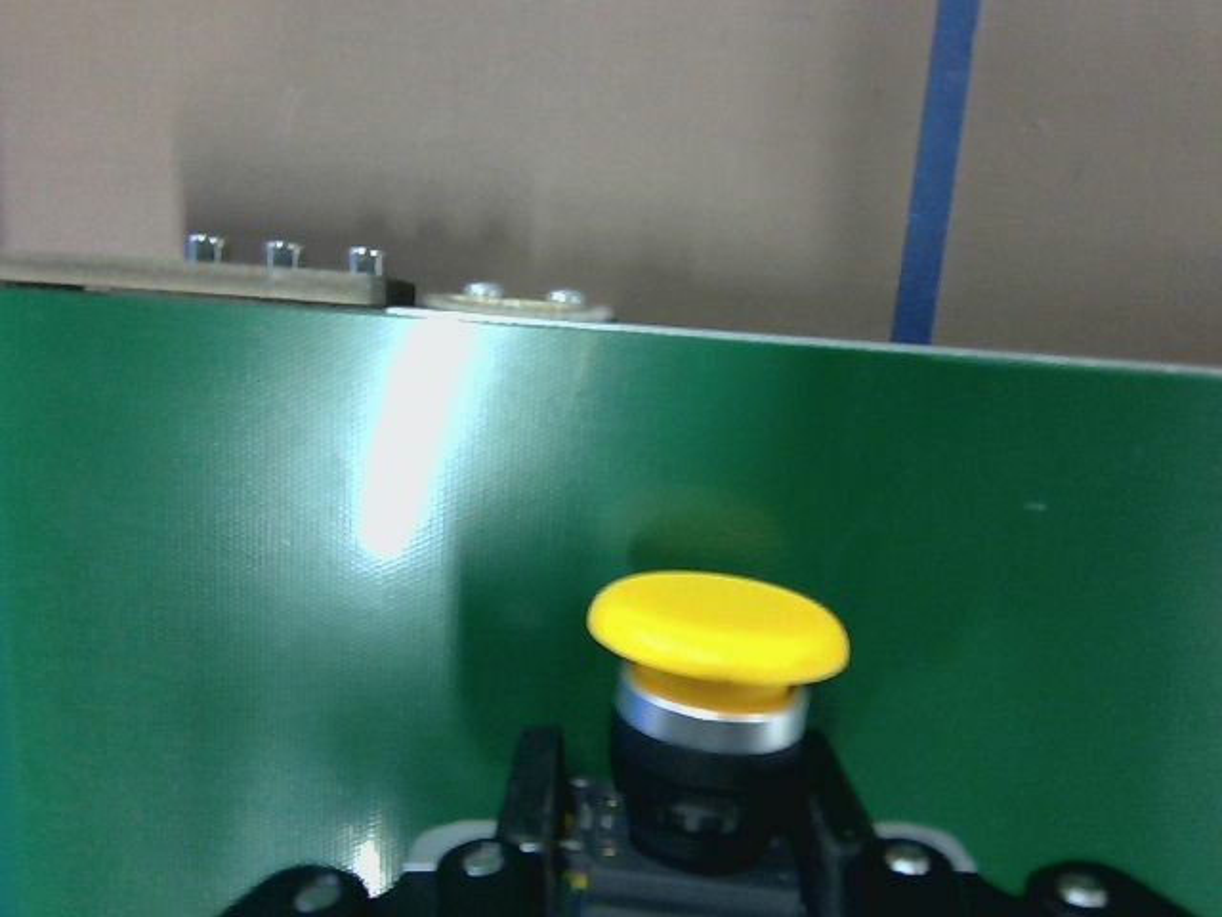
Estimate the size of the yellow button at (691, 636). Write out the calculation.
True size ≈ 4.2 cm
Edges: (589, 621), (846, 661)
Size in the image = √((846 − 589)² + (661 − 621)²) = 260 px
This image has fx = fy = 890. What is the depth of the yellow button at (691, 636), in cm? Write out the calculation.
Distance from the camera = focal length × true size ÷ size in the image = 890 × 4.2 ÷ 260 = 14.4 cm
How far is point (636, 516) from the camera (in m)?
0.159
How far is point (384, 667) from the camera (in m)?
0.164
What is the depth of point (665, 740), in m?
0.136
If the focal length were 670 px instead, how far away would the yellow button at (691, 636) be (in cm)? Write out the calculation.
Distance from the camera = focal length × true size ÷ size in the image = 670 × 4.2 ÷ 260 = 10.8 cm
